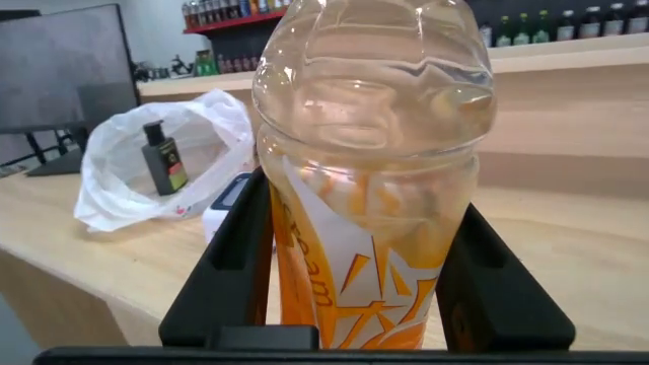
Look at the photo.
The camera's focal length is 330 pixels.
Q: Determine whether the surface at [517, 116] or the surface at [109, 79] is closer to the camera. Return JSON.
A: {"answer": "surface at [517, 116]"}
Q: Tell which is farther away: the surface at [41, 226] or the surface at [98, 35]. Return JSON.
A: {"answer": "surface at [98, 35]"}
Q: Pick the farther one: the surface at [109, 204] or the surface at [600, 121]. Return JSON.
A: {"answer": "surface at [109, 204]"}
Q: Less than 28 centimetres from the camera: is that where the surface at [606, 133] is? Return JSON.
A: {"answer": false}
